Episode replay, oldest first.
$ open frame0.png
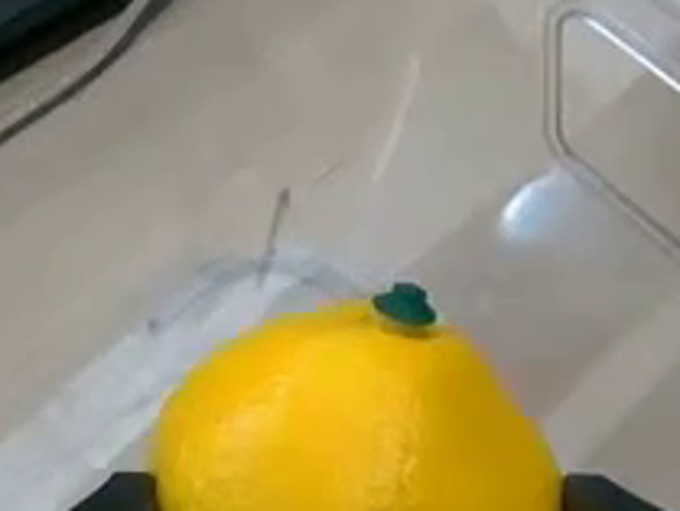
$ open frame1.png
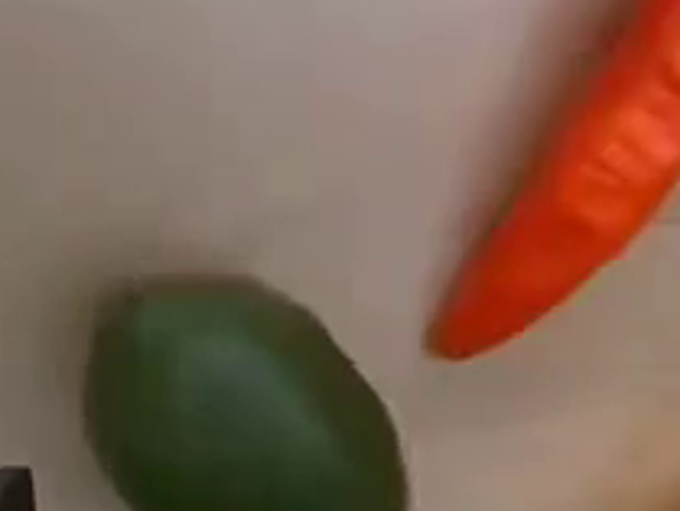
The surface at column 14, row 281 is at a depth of 0.20 m.
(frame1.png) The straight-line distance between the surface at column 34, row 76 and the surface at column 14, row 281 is 0.04 m.
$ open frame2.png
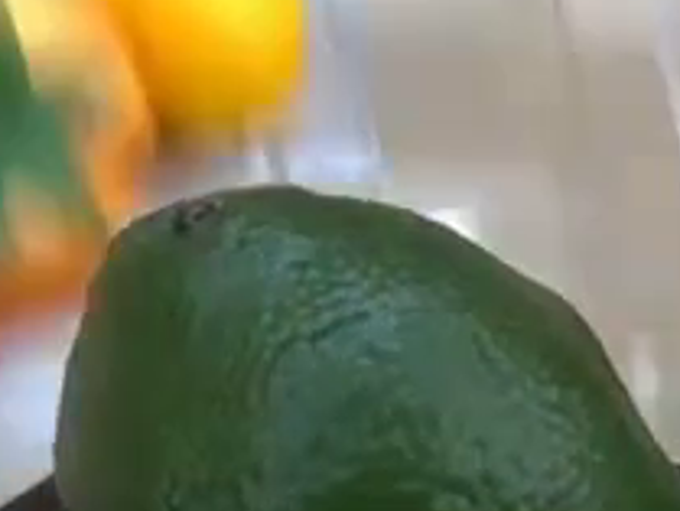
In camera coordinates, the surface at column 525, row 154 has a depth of 0.35 m.
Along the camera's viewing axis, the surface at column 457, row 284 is 0.08 m out.
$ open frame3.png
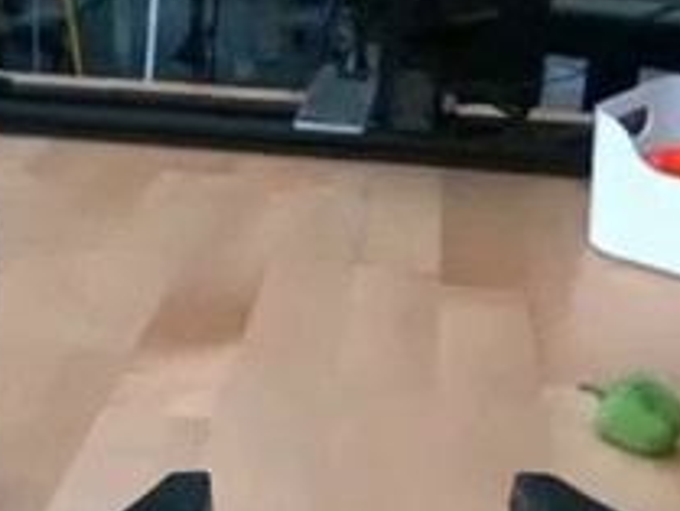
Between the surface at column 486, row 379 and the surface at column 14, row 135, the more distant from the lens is the surface at column 14, row 135.
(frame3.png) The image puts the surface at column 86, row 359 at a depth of 0.48 m.
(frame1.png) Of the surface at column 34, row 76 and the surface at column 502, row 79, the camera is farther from the surface at column 502, row 79.
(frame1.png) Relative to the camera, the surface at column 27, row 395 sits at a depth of 0.21 m.
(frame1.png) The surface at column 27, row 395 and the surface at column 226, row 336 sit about 0.05 m from each other.
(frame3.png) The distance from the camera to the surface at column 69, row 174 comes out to 0.72 m.
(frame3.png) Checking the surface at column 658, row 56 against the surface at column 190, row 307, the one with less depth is the surface at column 190, row 307.
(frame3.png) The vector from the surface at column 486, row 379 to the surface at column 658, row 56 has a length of 0.68 m.
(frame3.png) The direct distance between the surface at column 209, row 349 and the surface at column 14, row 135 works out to 0.37 m.
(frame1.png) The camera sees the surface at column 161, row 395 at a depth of 0.18 m.
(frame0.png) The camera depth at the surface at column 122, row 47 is 0.28 m.
